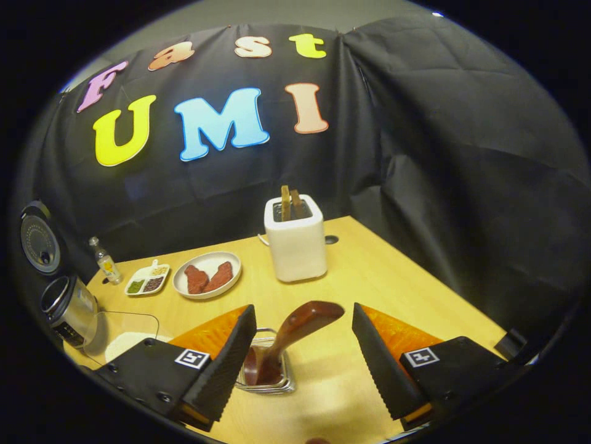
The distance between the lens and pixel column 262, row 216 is 0.850 m.
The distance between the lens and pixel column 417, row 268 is 0.392 m.
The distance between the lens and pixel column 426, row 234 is 0.649 m.
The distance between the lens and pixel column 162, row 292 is 0.419 m.
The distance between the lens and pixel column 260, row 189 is 0.814 m.
